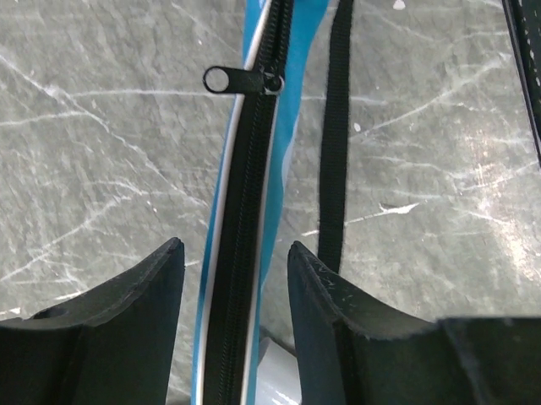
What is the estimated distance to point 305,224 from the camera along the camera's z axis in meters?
0.367

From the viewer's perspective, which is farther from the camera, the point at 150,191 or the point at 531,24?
the point at 150,191

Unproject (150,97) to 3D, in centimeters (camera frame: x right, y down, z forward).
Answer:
(-12.5, -10.9, 37.2)

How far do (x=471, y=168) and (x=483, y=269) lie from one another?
0.313ft

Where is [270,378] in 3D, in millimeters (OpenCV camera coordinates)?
(0, 175, 360)

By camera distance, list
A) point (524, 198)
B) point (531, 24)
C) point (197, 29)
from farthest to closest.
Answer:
1. point (197, 29)
2. point (524, 198)
3. point (531, 24)

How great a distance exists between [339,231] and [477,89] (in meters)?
0.171

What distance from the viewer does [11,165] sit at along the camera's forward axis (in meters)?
0.421

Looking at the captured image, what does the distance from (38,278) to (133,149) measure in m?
0.221

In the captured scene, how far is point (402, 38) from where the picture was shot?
319mm

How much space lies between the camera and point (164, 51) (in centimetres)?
35.9

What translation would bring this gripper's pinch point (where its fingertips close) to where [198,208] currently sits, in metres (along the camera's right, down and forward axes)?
(-0.063, -0.012, 0.237)

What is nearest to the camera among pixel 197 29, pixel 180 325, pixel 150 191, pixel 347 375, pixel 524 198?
pixel 347 375

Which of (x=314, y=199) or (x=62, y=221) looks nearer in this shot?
(x=314, y=199)

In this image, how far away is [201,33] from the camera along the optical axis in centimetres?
34.9

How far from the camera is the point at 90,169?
1.317 feet

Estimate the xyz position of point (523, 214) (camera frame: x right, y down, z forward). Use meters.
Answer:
(0.222, 0.011, 0.329)

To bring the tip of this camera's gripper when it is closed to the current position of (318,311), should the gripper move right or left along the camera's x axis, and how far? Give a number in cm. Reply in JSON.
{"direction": "right", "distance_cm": 2.5}

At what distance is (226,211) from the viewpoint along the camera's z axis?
132 mm

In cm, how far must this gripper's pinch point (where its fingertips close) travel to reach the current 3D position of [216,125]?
24.0

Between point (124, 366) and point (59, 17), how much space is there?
42.3cm

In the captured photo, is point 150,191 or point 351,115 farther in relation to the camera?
point 150,191

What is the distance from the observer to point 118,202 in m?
0.403

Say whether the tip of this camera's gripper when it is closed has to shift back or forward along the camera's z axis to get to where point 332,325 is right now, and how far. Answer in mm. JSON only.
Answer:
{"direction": "back", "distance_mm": 78}

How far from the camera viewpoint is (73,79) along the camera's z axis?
384 millimetres

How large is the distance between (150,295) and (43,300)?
45.4cm

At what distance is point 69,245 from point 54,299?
0.267 feet
